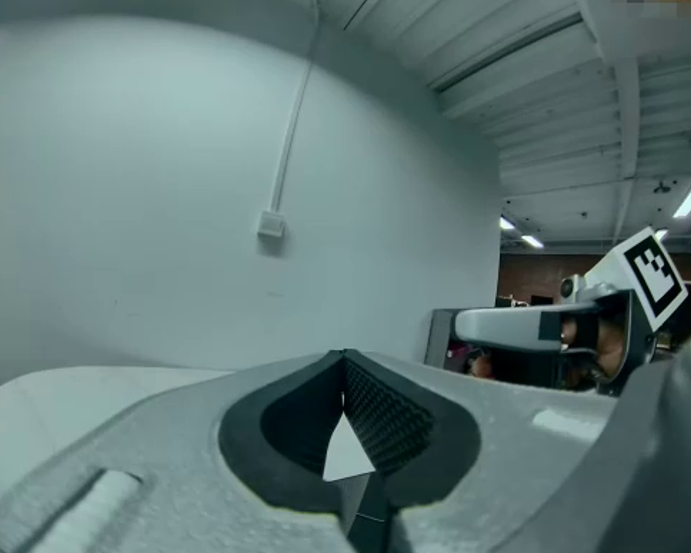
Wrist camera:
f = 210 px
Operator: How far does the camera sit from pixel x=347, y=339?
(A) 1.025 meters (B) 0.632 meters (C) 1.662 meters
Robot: A
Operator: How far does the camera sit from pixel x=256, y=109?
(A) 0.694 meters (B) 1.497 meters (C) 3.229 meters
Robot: A
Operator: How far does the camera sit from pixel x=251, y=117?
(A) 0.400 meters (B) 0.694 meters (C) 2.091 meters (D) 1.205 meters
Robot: B
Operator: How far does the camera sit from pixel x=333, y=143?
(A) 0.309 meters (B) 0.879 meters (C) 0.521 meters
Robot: B
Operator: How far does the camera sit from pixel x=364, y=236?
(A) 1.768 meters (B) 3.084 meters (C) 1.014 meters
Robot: C
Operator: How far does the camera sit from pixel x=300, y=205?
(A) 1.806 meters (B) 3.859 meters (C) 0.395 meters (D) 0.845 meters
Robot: D
